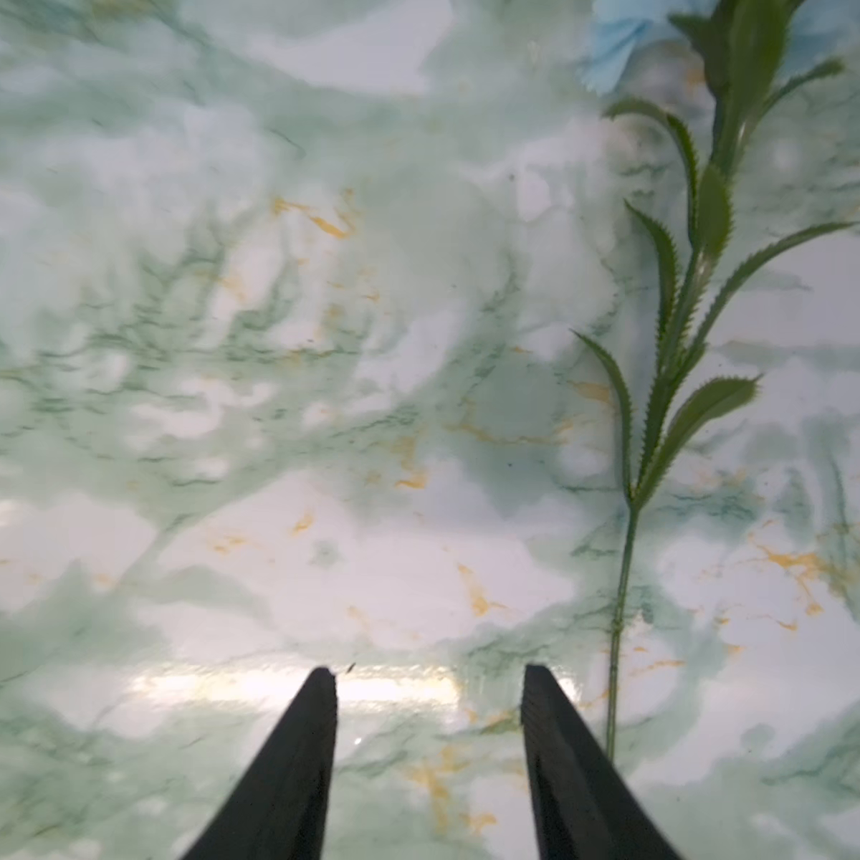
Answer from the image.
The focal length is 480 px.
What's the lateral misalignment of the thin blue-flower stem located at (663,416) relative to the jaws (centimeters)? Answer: right 7.4 cm
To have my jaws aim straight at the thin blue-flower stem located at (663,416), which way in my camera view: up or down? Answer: up
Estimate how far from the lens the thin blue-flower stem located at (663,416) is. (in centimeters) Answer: 14.8 cm
